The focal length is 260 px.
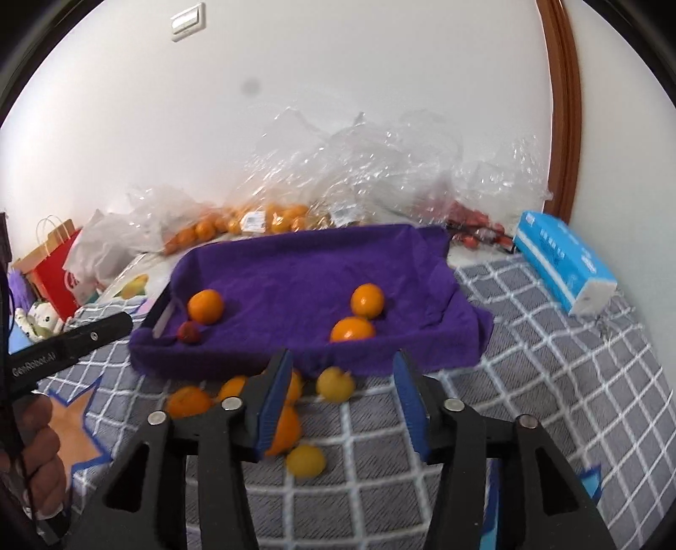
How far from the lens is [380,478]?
0.434 ft

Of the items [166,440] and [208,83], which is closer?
[166,440]

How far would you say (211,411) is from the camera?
6.9cm

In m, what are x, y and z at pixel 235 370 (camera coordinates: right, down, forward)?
(-0.089, 0.067, 0.193)

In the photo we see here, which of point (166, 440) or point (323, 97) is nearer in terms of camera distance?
point (166, 440)

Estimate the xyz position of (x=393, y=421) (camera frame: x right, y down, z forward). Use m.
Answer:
(0.036, 0.096, 0.169)

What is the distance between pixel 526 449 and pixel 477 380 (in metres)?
0.151

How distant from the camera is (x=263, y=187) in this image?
422 millimetres

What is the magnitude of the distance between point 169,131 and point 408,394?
2.105 ft

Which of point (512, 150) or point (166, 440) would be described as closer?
point (166, 440)

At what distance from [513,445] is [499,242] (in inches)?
14.61

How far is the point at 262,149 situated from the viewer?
38.4 centimetres

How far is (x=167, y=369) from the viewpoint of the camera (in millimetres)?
195

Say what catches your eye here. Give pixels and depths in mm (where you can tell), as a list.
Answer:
- small red fruit [189,332]: 225 mm
- blue tissue pack [562,262]: 223 mm
- purple towel [295,271]: 330 mm
- red paper bag [55,271]

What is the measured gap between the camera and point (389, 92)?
37.3 centimetres

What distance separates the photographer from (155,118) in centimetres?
37.4

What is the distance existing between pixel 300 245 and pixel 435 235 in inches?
7.62

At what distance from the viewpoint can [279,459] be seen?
148mm
